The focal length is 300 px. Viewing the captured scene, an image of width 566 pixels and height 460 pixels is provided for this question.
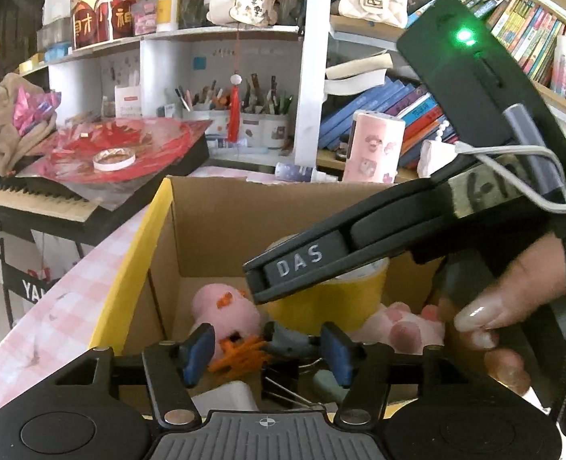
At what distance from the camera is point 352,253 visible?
9.2cm

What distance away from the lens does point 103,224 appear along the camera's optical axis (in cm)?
38.5

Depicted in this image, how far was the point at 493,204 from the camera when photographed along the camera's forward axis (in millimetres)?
71

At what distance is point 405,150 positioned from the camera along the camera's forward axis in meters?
0.58

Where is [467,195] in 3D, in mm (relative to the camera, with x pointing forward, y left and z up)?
(75, -53, 11)

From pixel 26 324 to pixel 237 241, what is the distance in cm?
25.2

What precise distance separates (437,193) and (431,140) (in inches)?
21.81

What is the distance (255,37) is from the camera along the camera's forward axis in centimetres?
68.7

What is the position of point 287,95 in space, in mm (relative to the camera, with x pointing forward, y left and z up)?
(754, -14, 362)

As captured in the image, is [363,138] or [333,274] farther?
[363,138]

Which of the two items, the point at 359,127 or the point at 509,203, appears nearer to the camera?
the point at 509,203

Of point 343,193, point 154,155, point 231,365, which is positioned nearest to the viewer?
point 231,365

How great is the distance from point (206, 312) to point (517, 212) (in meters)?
0.20

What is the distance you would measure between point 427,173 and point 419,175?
2.8 centimetres

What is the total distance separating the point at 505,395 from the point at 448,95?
8.8cm

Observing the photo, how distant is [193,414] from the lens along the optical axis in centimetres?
5.6

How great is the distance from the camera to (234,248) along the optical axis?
0.30 meters

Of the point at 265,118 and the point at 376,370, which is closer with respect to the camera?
the point at 376,370

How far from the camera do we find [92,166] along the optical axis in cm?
44.5

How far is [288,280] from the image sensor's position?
0.11m

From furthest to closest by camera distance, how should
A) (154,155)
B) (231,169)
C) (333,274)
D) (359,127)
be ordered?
(231,169) > (154,155) > (359,127) > (333,274)

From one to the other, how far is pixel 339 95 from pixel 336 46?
0.15 meters

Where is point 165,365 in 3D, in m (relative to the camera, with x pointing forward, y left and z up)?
(0.078, 0.035, -0.040)
